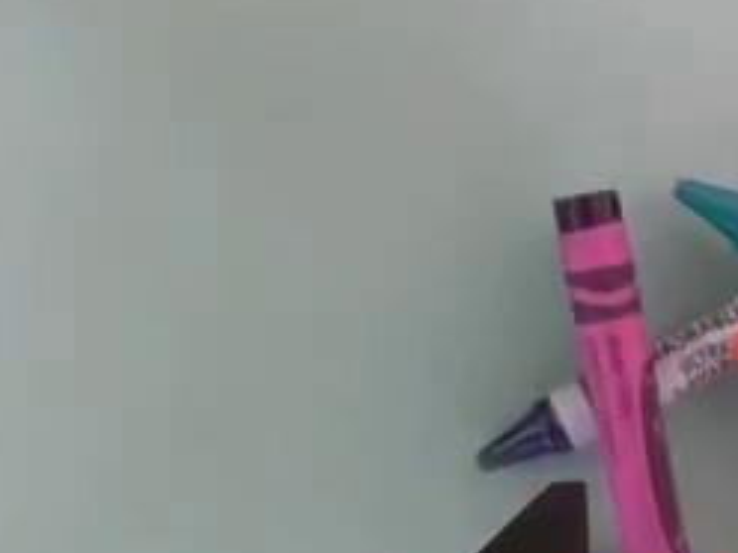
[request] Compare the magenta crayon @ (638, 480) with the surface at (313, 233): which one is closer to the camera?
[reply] The magenta crayon @ (638, 480).
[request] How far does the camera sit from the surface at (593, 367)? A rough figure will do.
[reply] ~12 centimeters.
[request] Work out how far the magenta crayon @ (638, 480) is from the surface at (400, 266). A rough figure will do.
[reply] ~4 centimeters.
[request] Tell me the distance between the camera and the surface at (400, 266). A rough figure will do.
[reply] ~14 centimeters.
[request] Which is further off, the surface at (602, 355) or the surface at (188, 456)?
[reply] The surface at (188, 456).
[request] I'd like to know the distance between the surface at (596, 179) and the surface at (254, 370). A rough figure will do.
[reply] ~5 centimeters.
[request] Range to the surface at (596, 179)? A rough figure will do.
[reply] ~14 centimeters.
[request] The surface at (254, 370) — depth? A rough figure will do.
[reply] ~14 centimeters.
